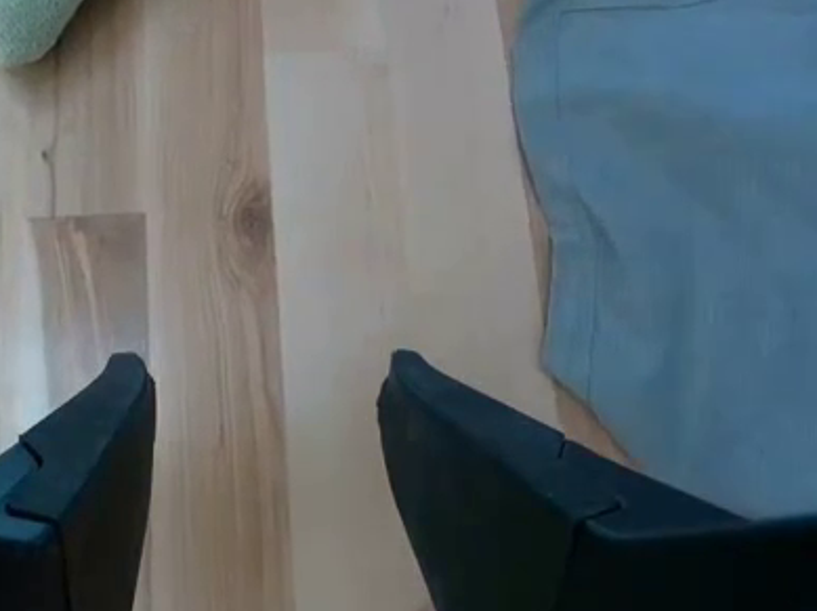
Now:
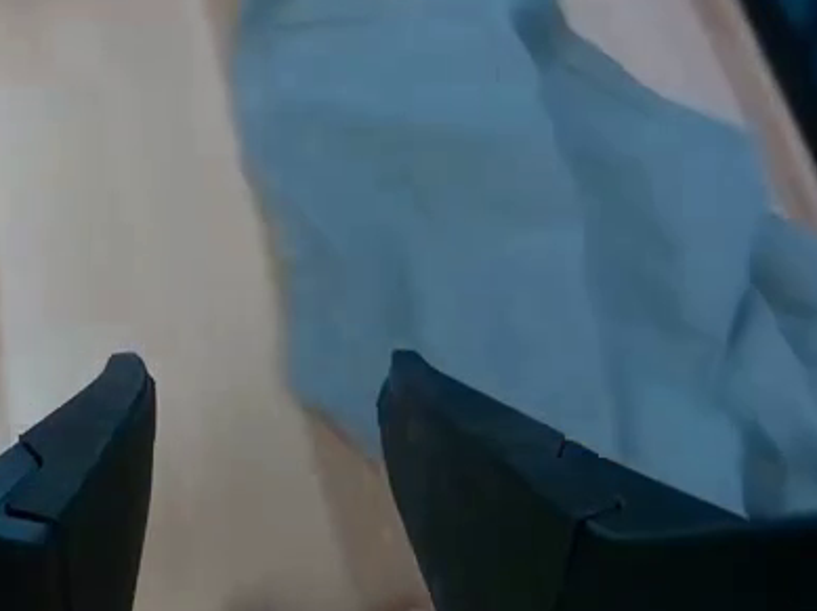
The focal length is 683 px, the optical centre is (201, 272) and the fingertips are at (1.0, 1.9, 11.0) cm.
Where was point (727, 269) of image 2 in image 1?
out of view
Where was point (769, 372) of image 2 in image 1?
out of view
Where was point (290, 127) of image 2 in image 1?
[576, 111]
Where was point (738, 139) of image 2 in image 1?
out of view
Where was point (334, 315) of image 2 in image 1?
[601, 299]
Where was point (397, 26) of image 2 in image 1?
[709, 13]
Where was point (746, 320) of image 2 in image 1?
out of view
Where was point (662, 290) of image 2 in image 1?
out of view
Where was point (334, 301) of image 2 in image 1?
[603, 285]
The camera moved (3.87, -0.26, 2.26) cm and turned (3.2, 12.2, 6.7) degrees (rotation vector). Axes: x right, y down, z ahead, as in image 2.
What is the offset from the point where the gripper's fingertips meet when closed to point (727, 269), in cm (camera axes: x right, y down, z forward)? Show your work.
In image 1: out of view, so can't triangulate
Depth by eye ~ 20.6 cm
Right of the camera ~ 16.1 cm
Down from the camera ~ -0.1 cm
From the fingertips = (right, down, depth) - fingertips = (16.1, -0.1, 20.6) - (1.0, 1.9, 11.0) = (15.1, -2.0, 9.6) cm
Would closing now pinch that exact spot? no
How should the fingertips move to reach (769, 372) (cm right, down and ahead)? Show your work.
In image 1: out of view, so can't triangulate
Depth by eye ~ 18.9 cm
Right of the camera ~ 16.0 cm
Down from the camera ~ 2.8 cm
From the fingertips = (right, down, depth) - fingertips = (16.0, 2.8, 18.9) - (1.0, 1.9, 11.0) = (15.0, 0.9, 7.9) cm
Would closing now pinch that exact spot? no
